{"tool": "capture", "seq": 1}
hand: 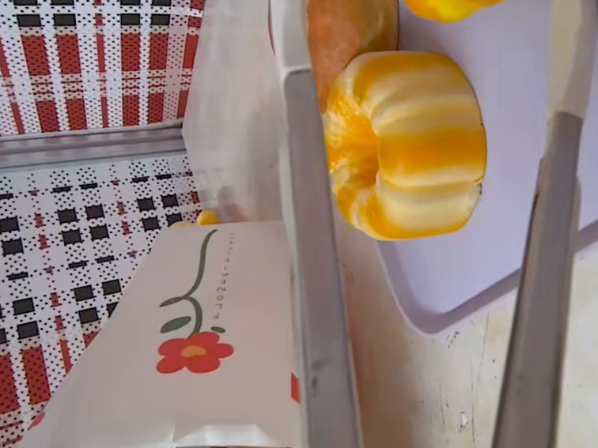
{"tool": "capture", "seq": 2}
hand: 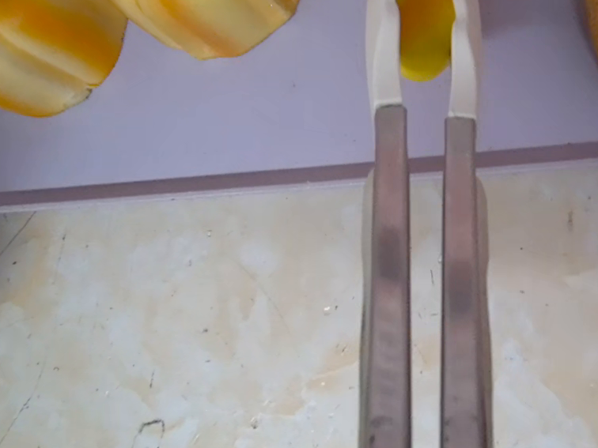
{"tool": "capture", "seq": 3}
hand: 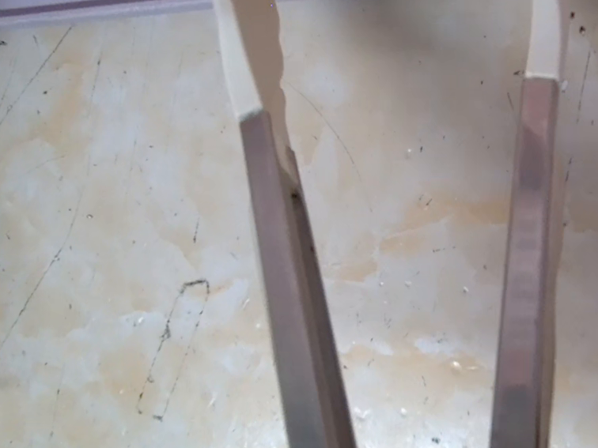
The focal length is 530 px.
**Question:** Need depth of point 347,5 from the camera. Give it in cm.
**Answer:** 18.7 cm

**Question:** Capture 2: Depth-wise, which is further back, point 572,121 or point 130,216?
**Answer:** Point 130,216

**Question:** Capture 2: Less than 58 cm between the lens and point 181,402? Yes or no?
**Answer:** Yes

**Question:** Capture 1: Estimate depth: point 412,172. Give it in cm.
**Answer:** 22.6 cm

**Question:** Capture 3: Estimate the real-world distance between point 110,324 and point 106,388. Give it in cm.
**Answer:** 2.4 cm

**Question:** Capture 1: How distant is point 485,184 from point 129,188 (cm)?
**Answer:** 73.1 cm

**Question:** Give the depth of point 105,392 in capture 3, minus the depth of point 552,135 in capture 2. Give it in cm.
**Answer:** 3.6 cm

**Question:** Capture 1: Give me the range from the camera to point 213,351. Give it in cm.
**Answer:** 31.6 cm

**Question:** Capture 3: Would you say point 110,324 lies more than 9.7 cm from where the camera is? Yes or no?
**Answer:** Yes

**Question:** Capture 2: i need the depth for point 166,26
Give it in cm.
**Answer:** 22.8 cm

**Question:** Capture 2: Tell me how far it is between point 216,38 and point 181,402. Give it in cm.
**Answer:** 14.8 cm

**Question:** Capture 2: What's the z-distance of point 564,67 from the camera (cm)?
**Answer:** 19.7 cm

